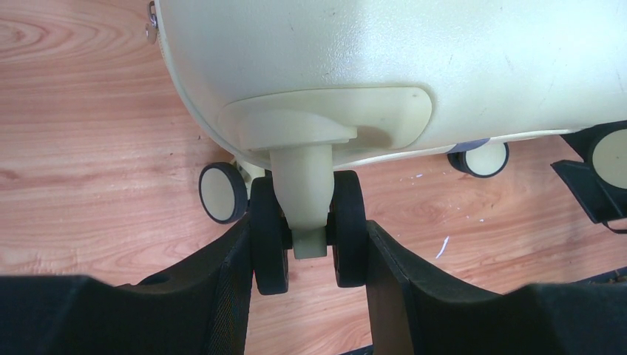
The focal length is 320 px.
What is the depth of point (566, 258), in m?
0.508
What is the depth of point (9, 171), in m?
0.267
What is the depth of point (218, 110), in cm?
10.7
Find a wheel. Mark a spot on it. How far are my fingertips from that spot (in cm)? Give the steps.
Where the fingertips would meet: pixel (317, 220), depth: about 14.9 cm
Wheel: pixel (268, 225), depth: about 12.5 cm
Ahead = object depth - fingertip depth = 12.5 - 14.9 = -2.4 cm
Right of the fingertips: about -1.9 cm
Down from the fingertips: about -0.1 cm
Straight-line distance = sqrt(ahead^2 + right^2 + down^2) = sqrt((-2.4)^2 + (-1.9)^2 + (-0.1)^2) = 3.1 cm
